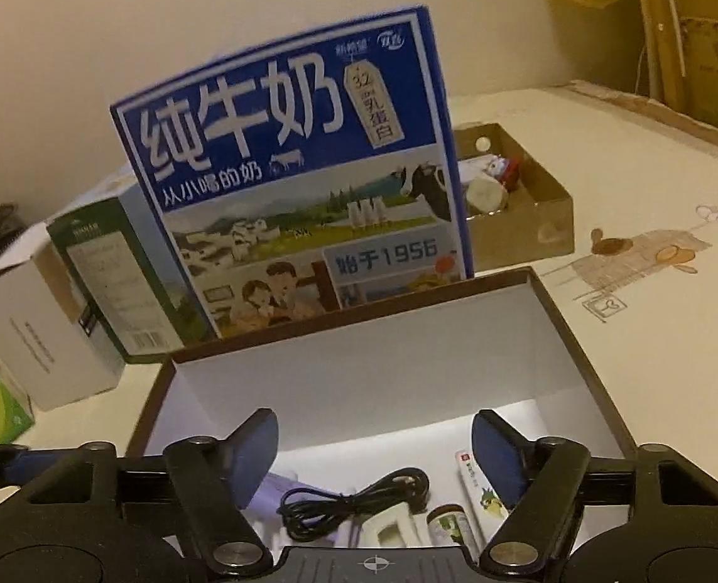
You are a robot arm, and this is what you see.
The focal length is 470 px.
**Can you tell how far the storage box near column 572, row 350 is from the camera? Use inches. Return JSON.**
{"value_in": 8.5}

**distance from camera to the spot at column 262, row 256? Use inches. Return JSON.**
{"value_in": 13.7}

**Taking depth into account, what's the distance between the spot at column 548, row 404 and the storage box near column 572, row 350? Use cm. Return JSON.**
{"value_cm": 7.9}

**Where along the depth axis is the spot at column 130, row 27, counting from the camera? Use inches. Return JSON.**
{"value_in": 34.4}

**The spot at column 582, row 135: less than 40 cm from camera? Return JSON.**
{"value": false}

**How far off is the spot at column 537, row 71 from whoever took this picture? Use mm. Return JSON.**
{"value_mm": 1070}

